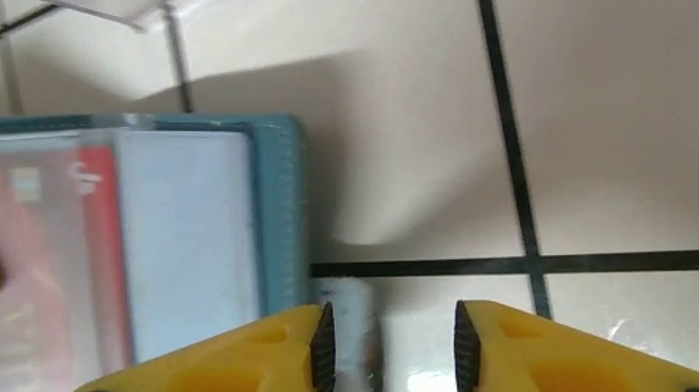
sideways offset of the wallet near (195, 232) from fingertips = left by 52 mm
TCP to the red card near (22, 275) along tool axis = 67 mm
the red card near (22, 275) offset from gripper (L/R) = left by 114 mm
